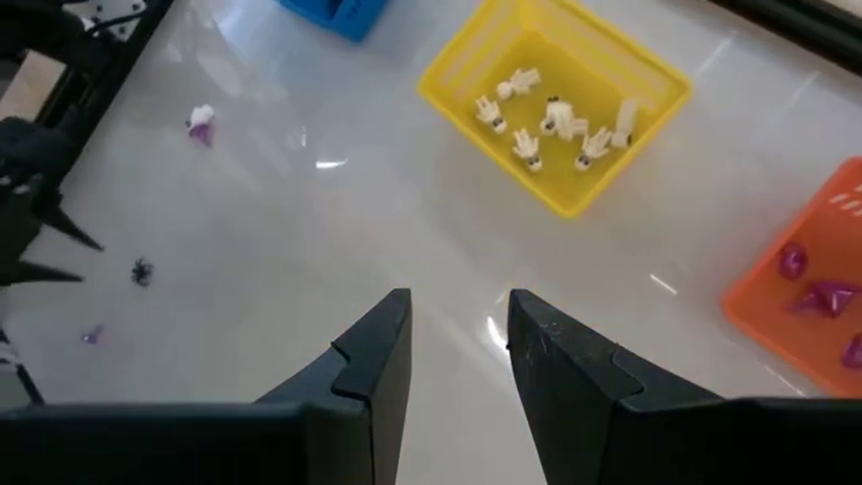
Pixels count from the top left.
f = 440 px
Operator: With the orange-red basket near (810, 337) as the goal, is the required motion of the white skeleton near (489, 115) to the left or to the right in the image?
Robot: Right.
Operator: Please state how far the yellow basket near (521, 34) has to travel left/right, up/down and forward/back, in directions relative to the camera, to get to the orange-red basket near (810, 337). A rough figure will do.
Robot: 7 inches right / 9 inches down / 3 inches back.
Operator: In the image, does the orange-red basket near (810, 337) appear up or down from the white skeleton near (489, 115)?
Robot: Down.
